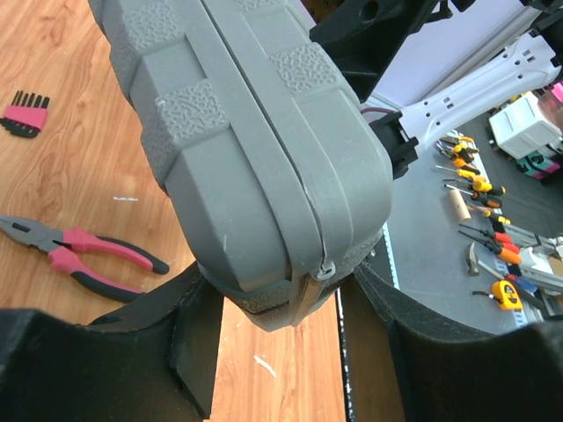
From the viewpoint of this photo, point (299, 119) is 67 millimetres away.
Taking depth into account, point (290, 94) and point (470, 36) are 823 millimetres apart.
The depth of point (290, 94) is 69 millimetres.
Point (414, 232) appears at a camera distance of 658 millimetres.
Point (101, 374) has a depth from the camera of 51 millimetres.
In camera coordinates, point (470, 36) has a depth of 710 millimetres.
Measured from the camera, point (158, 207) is 411 millimetres away.
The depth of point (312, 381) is 413 millimetres.
